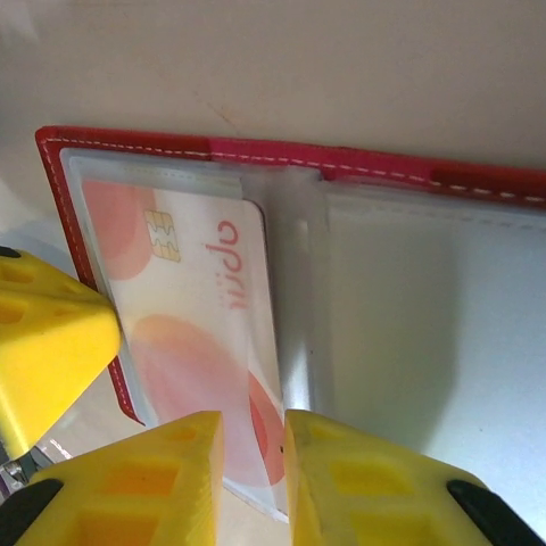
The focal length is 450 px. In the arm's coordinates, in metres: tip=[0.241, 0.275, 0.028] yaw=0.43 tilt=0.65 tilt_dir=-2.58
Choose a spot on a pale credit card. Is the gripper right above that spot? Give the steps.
Pale credit card: pixel (193, 330)
Spot straight below the gripper: (279, 405)
Offset right in the image ≈ -0.025 m
Offset up in the image ≈ 0.010 m
Image right, in the arm's axes = (cos(yaw), sin(yaw)) = (cos(0.43), sin(0.43)) = (0.909, 0.417)
Image up, in the arm's axes = (-sin(yaw), cos(yaw)) = (-0.417, 0.909)
Move = offset right × image right + offset up × image up = -0.025 × (0.909, 0.417) + 0.010 × (-0.417, 0.909) = (-0.027, -0.001) m
New position = tip + move = (0.241, 0.275) + (-0.027, -0.001) = (0.214, 0.274) m
Distance to move = √((-0.027)² + (-0.001)²) = 0.027 m
Lined up (within 0.02 m)? 0.027 ≥ 0.02, so no
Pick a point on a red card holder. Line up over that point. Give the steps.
Red card holder: pixel (228, 148)
Spot straight below the gripper: (279, 405)
Offset right in the image ≈ -0.016 m
Offset up in the image ≈ 0.054 m
Image right, in the arm's axes = (cos(yaw), sin(yaw)) = (cos(0.43), sin(0.43)) = (0.909, 0.417)
Image up, in the arm's axes = (-sin(yaw), cos(yaw)) = (-0.417, 0.909)
Move = offset right × image right + offset up × image up = -0.016 × (0.909, 0.417) + 0.054 × (-0.417, 0.909) = (-0.037, 0.042) m
New position = tip + move = (0.241, 0.275) + (-0.037, 0.042) = (0.204, 0.317) m
Distance to move = √((-0.037)² + 0.042²) = 0.056 m
Lined up to begin with (within 0.02 m)? 0.056 ≥ 0.02, so no
